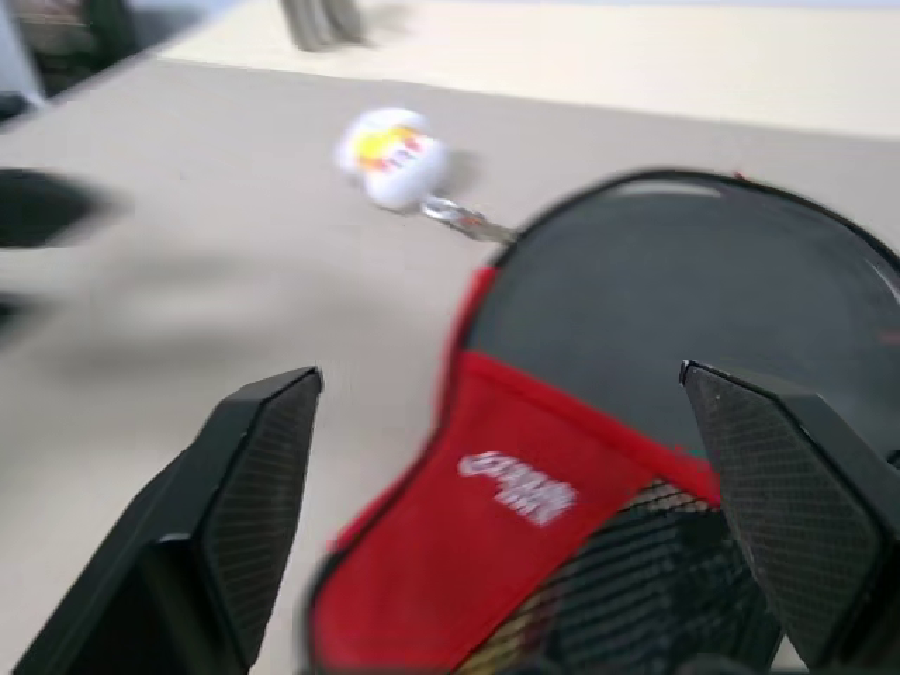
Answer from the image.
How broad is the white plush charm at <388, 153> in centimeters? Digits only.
6
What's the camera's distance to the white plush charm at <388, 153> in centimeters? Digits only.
32
